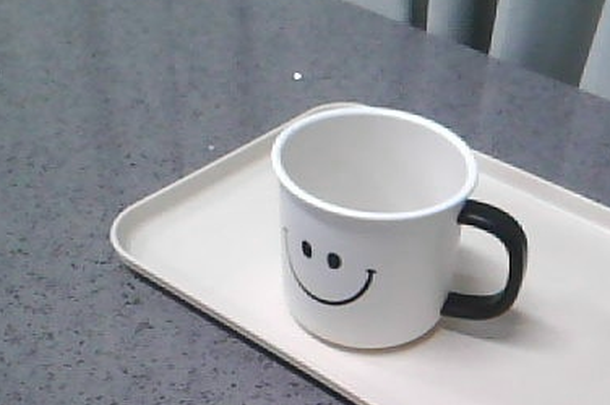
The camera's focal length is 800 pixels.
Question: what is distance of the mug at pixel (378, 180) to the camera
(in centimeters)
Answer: 41.5 centimeters

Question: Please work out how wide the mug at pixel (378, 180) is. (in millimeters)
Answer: 102 millimeters

